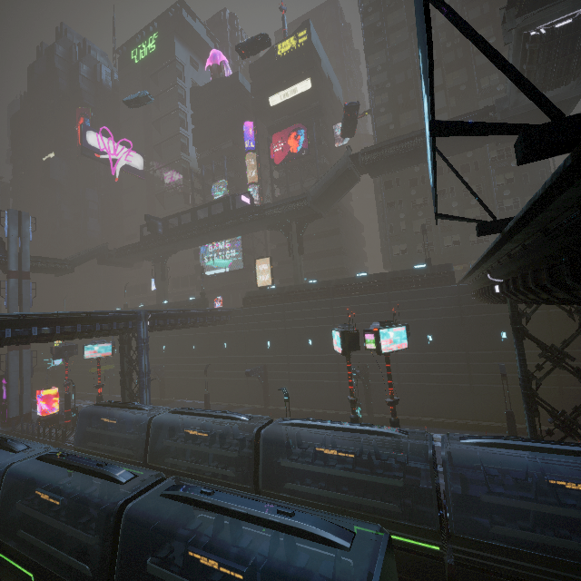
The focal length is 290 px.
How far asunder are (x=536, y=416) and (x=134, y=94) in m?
55.6

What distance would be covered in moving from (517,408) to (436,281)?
40.2 ft

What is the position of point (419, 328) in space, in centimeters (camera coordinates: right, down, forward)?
(1232, 359, 2766)

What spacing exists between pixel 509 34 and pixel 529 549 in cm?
3030

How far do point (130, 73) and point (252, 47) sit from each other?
5958cm

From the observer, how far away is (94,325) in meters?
22.7

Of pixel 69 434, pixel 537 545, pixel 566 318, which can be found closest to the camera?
pixel 537 545

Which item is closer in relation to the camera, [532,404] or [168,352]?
[532,404]

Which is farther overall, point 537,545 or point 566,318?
point 566,318

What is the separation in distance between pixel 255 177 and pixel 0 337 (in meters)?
49.9

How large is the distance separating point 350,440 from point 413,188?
32.1 m

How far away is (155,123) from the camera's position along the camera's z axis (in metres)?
69.9

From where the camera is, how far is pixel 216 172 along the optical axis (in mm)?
55219

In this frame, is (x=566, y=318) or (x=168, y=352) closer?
(x=566, y=318)

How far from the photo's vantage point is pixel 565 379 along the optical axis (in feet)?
74.2

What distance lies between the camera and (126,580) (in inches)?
356

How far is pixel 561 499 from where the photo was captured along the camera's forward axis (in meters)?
9.77

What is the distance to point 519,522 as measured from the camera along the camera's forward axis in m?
11.3

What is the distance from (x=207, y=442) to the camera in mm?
16922

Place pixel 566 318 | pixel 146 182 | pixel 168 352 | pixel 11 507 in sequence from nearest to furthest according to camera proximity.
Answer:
pixel 11 507 < pixel 566 318 < pixel 168 352 < pixel 146 182

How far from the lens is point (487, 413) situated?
2500 centimetres

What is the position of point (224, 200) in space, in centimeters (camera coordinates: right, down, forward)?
(-899, -1234, 3969)

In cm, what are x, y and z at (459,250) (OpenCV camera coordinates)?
(2027, -484, 3478)
